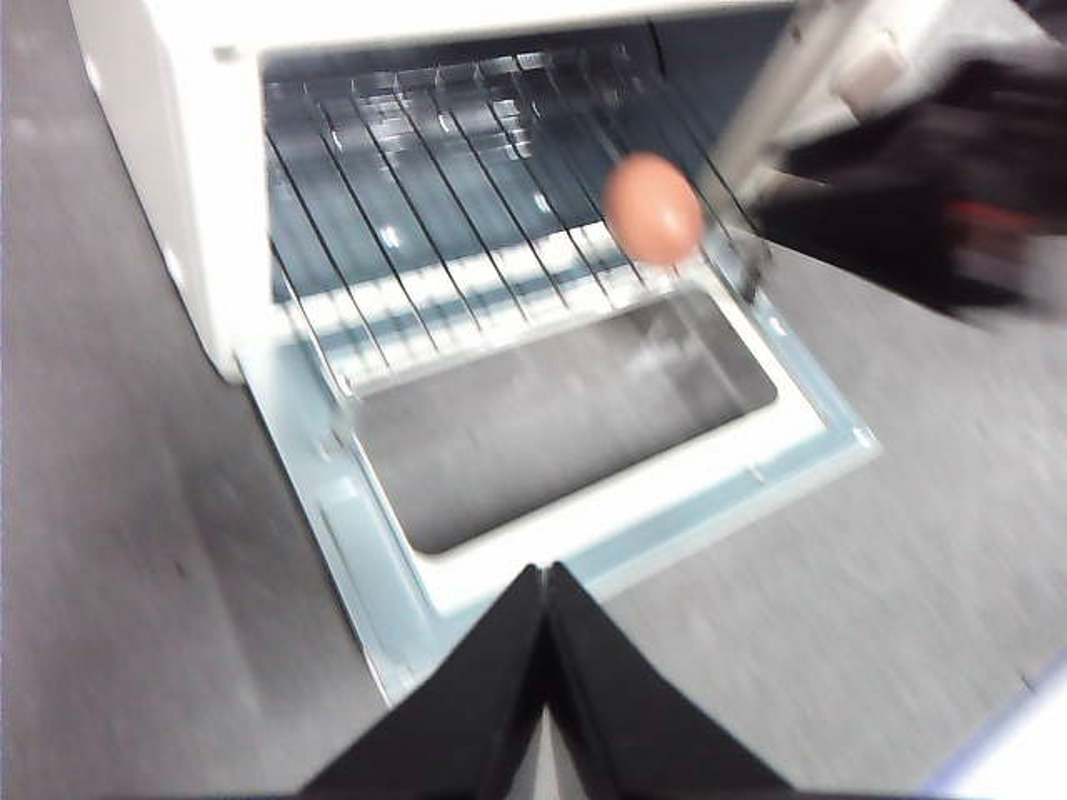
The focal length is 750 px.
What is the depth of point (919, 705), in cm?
39.5
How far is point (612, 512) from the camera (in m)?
0.401
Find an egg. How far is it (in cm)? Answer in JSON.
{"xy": [651, 209], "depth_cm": 36.3}
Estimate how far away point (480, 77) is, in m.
0.485
